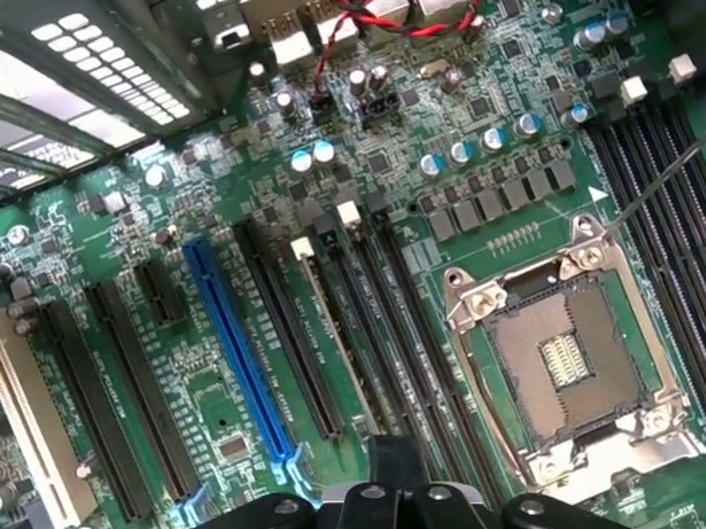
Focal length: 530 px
From the viewpoint of this photo, the ram at (339, 346) is twenty centimetres away.
The camera sees the spot at (566, 300) at a depth of twenty-one centimetres.
Of the spot at (616, 236) and the spot at (446, 500), the camera is closer to the spot at (446, 500).
As the crow flies, the spot at (446, 500) to the spot at (149, 121) is sixteen centimetres.
The camera sees the spot at (204, 12) at a depth of seventeen centimetres.
The estimated depth of the spot at (149, 121) from the camera is nineteen centimetres.
The ram at (339, 346) and the spot at (566, 300) are nine centimetres apart.
